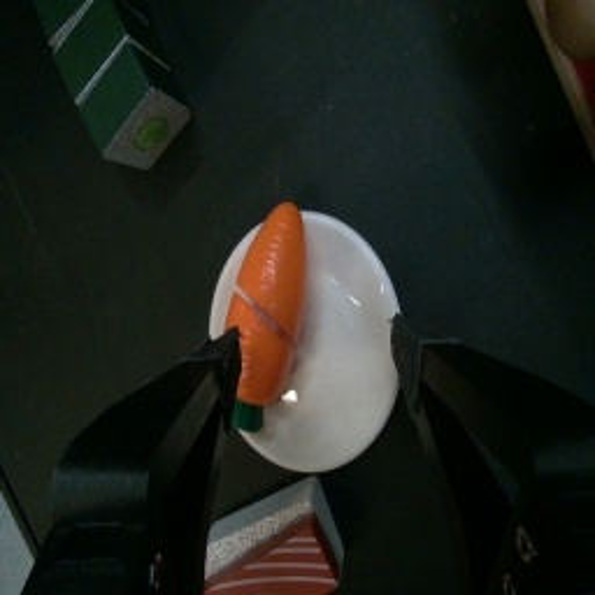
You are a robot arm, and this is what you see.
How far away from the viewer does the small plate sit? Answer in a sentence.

The small plate is at a depth of 24.0 centimetres.

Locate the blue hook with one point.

This image doesn't seem to have a blue hook in it.

